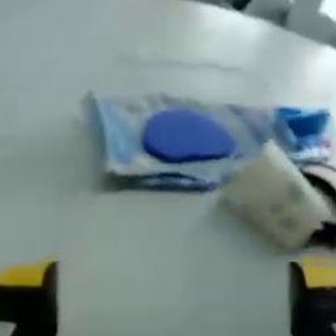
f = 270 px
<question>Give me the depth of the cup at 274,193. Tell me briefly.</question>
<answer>20.8 centimetres, roughly.</answer>
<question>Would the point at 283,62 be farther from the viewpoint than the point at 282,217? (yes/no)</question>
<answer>yes</answer>
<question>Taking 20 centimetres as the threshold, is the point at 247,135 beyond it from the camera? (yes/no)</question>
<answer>yes</answer>
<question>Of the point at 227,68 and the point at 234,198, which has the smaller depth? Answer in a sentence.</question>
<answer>The point at 234,198 sits closer.</answer>
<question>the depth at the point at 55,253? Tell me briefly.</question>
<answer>Estimated at 17.4 centimetres.</answer>
